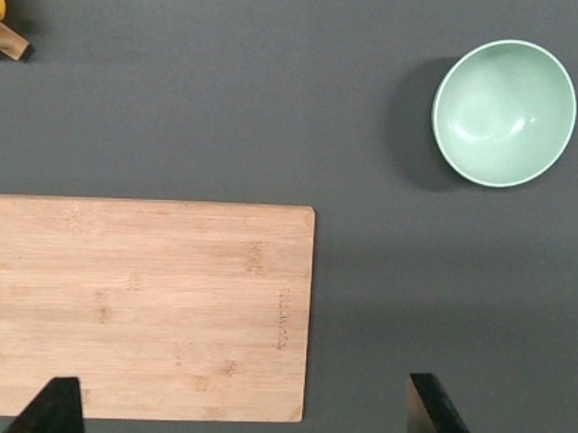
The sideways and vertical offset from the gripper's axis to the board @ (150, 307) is 127 millimetres left and 85 millimetres down.
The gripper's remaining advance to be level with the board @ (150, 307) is 408 millimetres.
